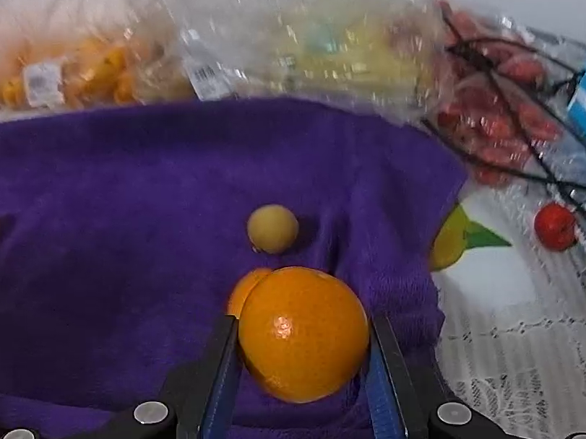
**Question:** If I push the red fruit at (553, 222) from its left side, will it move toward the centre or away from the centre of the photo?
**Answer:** Away from the centre

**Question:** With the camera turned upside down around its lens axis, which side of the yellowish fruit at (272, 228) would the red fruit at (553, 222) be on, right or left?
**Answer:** Left

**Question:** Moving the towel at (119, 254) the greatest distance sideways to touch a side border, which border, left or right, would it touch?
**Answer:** Right

